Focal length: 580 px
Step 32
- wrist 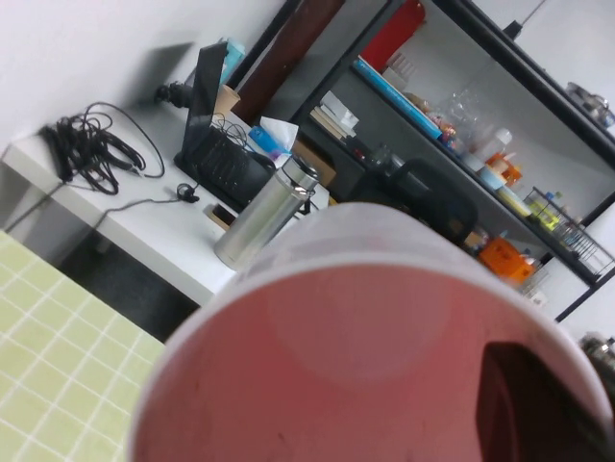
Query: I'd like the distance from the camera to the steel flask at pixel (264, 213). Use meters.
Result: Roughly 1.23 m.
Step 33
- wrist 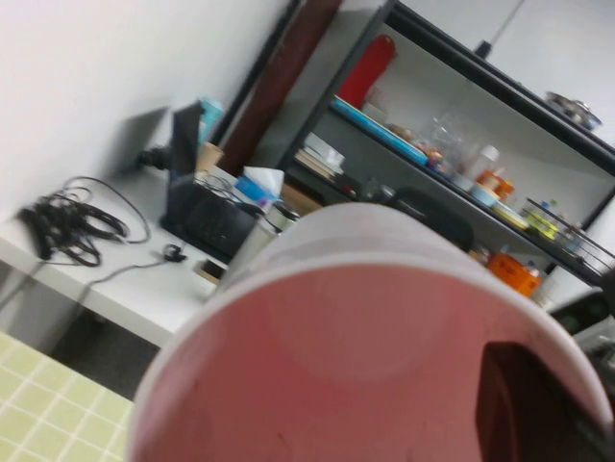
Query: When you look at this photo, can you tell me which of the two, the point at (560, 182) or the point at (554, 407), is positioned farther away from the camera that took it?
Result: That would be the point at (560, 182).
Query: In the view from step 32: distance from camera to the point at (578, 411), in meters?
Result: Around 0.09 m.
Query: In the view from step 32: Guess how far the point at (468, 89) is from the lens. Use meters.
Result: Its depth is about 2.47 m.
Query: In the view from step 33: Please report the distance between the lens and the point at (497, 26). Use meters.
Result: The depth is 2.03 m.
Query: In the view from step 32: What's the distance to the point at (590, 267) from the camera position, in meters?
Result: Around 2.46 m.
